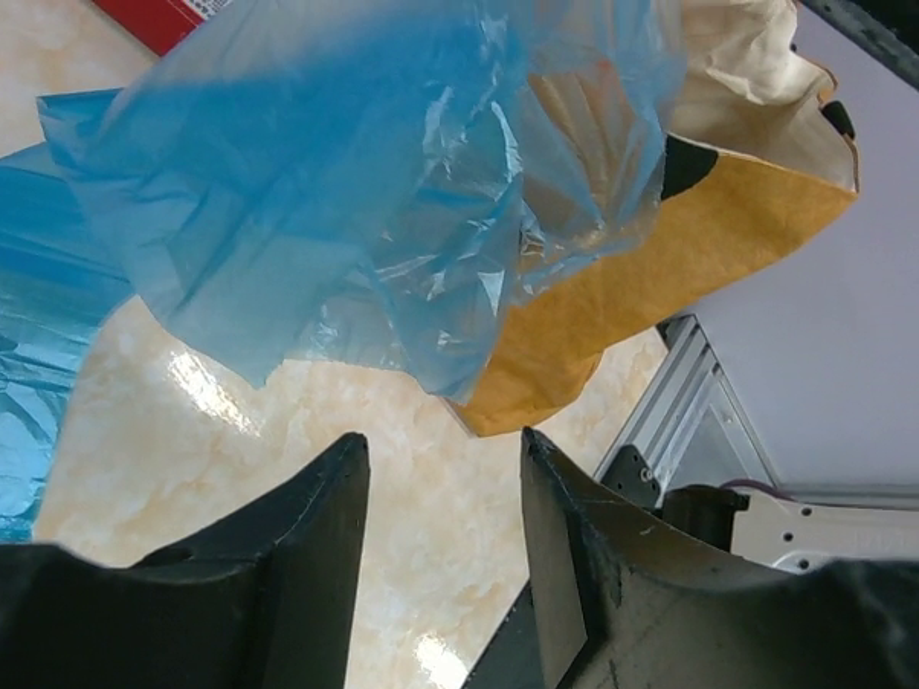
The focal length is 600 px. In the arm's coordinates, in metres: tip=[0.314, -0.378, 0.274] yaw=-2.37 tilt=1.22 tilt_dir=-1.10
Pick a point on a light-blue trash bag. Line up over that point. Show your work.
Light-blue trash bag: pixel (303, 187)
Going straight down, the gripper lands at: (179, 484)
Gap right in the picture ≈ -0.050 m, ignoring height (the point only appears right of the landing spot because of the viewpoint)
Gap up in the picture ≈ 0.043 m
Picture right, in the arm's axes = (cos(yaw), sin(yaw)) = (cos(-2.37), sin(-2.37)) = (-0.717, -0.697)
Picture up, in the arm's axes = (-sin(yaw), cos(yaw)) = (0.697, -0.717)
Move = gap right * picture right + gap up * picture up = -0.050 * (-0.717, -0.697) + 0.043 * (0.697, -0.717) = (0.066, 0.004) m
New position = tip + move = (0.314, -0.378) + (0.066, 0.004) = (0.380, -0.374) m
Distance to move = sqrt(0.066^2 + 0.004^2) = 0.066 m
Lined up before moving (within 0.02 m)? 0.066 >= 0.02, so no
